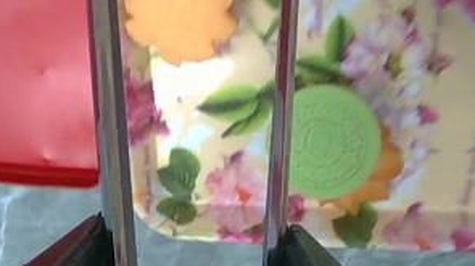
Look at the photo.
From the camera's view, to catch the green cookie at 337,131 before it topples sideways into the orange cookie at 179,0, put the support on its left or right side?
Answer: left
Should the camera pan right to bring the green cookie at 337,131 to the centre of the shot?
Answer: yes
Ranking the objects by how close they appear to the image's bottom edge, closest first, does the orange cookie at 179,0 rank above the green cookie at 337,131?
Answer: no
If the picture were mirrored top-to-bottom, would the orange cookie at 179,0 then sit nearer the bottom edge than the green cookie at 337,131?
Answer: yes
